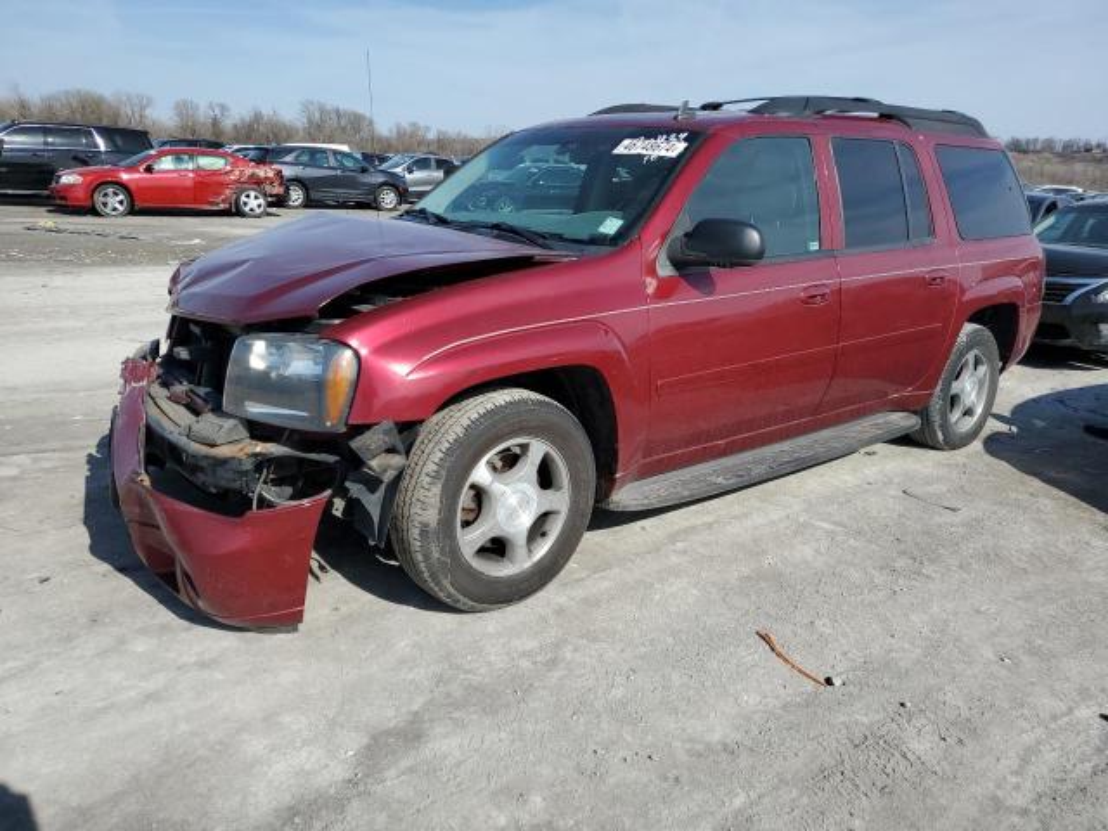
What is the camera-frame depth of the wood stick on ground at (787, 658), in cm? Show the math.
Edge pixels: (755, 630), (833, 687)
True size across the view ≈ 33.3 cm
Size in pixels = √((833 − 755)² + (687 − 630)²) = 97 px
Focal length ≈ 890 px
Distance from the camera = focal length × true size ÷ size in pixels = 890 × 33.3 ÷ 97 = 305.5 cm
